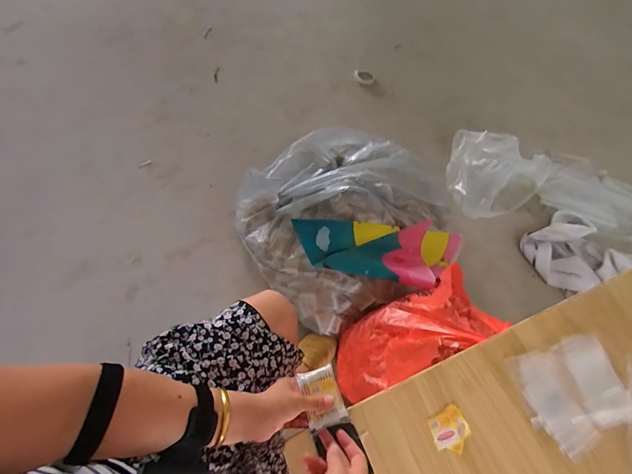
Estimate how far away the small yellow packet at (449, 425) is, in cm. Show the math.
Endpoints: (439, 413), (462, 453)
Real size ≈ 6.9 cm
Size in the image = √((462 − 439)² + (453 − 413)²) = 46 px
Focal length ≈ 360 px
Distance = focal length × real size / size in the image = 360 × 6.9 / 46 = 54.0 cm
